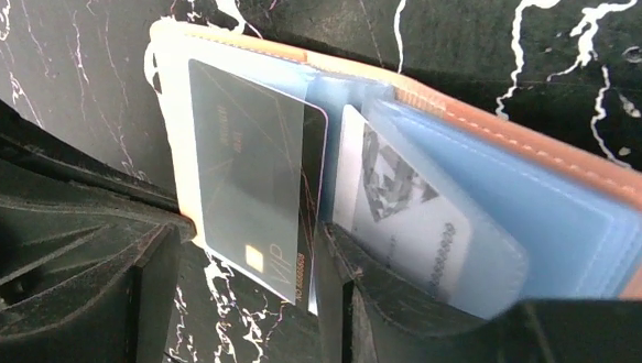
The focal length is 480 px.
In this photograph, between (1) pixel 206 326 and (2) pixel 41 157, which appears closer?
(2) pixel 41 157

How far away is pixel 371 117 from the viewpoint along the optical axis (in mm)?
120

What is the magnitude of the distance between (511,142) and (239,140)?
3.16 inches

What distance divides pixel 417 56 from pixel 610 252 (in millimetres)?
58

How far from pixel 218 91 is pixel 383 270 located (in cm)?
7.8

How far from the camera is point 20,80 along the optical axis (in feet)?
0.851

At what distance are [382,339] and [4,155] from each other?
0.150 metres

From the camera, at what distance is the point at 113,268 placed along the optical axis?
9.8cm

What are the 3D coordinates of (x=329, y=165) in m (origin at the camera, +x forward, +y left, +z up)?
(0.133, -0.002, 0.004)

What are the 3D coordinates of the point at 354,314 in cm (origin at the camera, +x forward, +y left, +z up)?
(8.4, -0.5, -2.3)

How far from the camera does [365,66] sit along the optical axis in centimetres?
12.5

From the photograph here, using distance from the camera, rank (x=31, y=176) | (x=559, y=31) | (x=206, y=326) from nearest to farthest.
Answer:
(x=559, y=31) → (x=31, y=176) → (x=206, y=326)

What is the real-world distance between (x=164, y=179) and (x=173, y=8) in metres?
0.083

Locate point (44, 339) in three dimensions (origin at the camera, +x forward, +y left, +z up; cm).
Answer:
(5.4, 3.3, -1.9)

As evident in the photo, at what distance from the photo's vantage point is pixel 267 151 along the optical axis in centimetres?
14.5

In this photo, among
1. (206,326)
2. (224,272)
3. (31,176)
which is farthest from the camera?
(206,326)

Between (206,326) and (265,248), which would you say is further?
(206,326)

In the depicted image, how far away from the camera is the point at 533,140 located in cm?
10.4

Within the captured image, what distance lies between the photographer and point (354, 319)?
83 mm

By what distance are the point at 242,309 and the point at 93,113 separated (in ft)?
0.396

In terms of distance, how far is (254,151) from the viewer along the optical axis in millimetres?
148

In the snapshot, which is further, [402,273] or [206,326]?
[206,326]

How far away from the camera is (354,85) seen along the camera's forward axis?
0.392 ft
